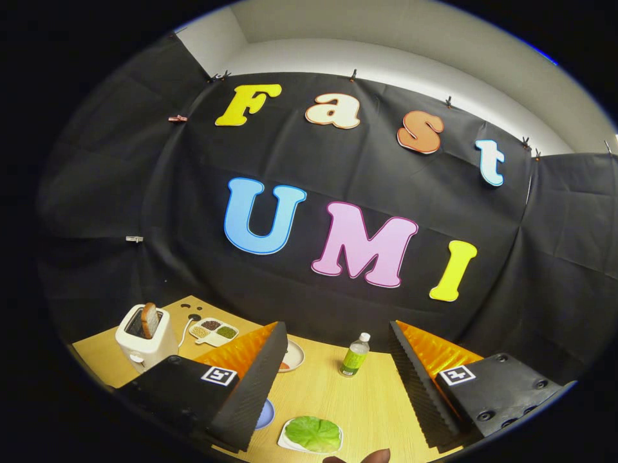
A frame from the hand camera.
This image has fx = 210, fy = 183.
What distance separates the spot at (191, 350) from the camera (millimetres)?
about 494 mm

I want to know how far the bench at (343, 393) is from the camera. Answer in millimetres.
about 428 mm

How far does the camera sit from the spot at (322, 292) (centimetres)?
about 75.9 cm

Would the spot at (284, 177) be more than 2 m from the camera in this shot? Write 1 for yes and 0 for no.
0

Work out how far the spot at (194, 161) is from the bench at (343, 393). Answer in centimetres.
about 122.8 cm

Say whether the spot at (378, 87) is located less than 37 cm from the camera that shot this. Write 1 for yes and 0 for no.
0

